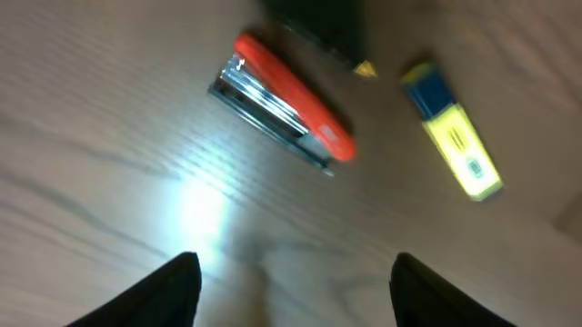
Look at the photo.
**Question:** At what distance from the camera does the red stapler seen at (283, 100) appear? Don't use digits.
**Answer:** eighteen centimetres

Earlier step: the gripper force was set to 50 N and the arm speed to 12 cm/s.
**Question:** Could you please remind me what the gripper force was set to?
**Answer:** 50 N

**Question:** I'm trying to tell which is farther from the camera, pixel (366, 141) or pixel (258, 77).
**Answer:** pixel (366, 141)

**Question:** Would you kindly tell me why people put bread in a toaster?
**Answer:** People toast bread to make it warm, browned and crisp.

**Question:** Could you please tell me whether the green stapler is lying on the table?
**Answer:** There's a stapler, but it's red.

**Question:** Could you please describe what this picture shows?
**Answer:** A red stapler, a yellow and dark blue item and a partly visible dark object lie on a wood-grain surface, with two dark gripper fingers at the bottom edge.

